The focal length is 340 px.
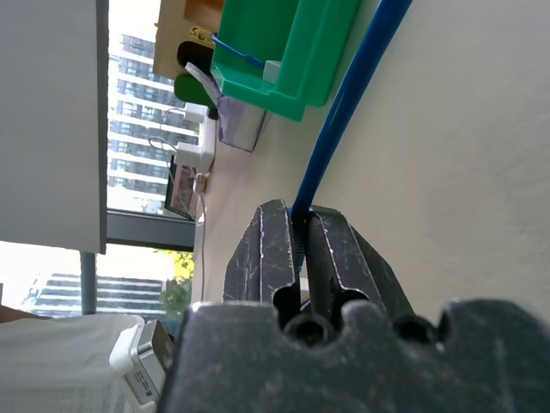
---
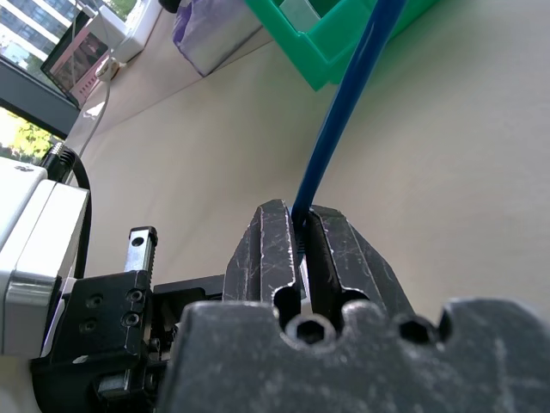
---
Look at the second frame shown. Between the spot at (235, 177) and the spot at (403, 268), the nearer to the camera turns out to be the spot at (403, 268).
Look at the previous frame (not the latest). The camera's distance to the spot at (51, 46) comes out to 0.758 m.
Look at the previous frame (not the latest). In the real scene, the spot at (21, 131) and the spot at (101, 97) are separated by 0.214 m, point to point.
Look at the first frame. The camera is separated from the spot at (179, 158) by 0.712 m.
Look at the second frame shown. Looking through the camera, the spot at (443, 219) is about 0.136 m away.
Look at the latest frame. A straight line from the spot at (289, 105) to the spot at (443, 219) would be 0.140 m long.
